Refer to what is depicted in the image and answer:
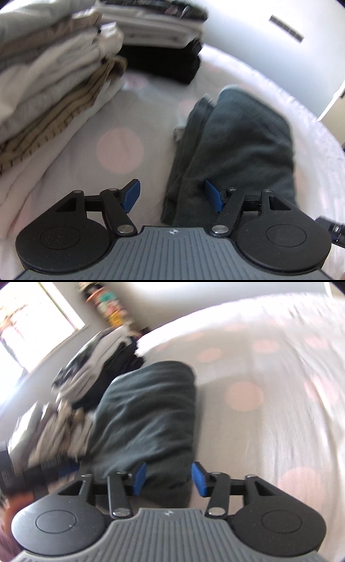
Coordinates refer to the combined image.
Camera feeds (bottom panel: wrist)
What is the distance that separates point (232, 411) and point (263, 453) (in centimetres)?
8.9

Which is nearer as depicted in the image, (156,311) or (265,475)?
(265,475)

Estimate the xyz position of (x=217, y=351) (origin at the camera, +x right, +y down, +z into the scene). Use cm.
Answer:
(12.7, -20.3, 38.7)

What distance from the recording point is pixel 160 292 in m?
1.321

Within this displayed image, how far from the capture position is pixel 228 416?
249mm

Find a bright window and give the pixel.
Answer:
[32, 318]

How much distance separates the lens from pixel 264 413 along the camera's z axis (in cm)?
21.6

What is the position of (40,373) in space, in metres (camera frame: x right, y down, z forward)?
(-1.147, -0.464, 1.023)

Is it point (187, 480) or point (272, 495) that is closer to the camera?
point (272, 495)

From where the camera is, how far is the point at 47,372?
1.093 metres

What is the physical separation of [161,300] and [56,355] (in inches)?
49.65

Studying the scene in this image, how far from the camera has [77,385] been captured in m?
0.445

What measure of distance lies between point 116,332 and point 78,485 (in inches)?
24.50

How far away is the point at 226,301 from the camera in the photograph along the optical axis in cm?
120.9

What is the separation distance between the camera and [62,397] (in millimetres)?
490

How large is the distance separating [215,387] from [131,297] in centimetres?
192.9

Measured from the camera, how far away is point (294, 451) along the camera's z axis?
0.523 ft

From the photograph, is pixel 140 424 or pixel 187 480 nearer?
pixel 187 480
